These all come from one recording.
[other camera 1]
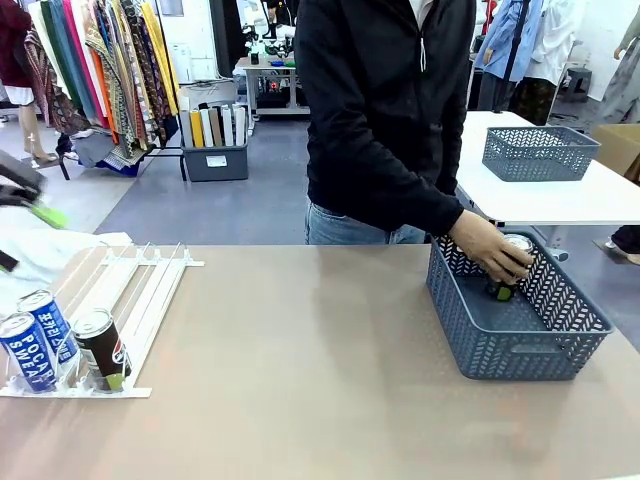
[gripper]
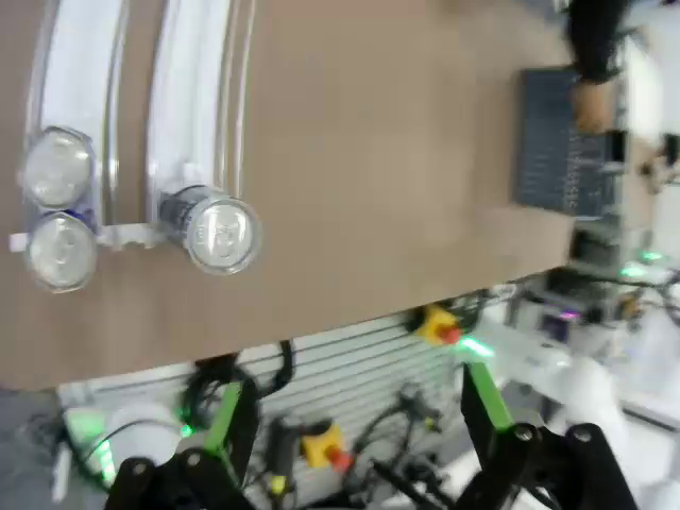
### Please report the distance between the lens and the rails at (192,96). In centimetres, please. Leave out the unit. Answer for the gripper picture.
33.4

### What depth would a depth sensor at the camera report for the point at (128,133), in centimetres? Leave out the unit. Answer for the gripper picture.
30.9

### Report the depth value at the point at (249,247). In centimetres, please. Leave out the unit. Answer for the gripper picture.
26.8

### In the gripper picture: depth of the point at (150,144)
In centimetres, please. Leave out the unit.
32.4

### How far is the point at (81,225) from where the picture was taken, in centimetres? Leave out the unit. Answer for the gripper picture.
19.9

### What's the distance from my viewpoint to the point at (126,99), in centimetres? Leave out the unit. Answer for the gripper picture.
29.7

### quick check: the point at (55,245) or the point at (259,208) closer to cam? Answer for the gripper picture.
point at (55,245)

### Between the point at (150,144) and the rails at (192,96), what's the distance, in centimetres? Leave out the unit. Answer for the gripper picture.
6.5

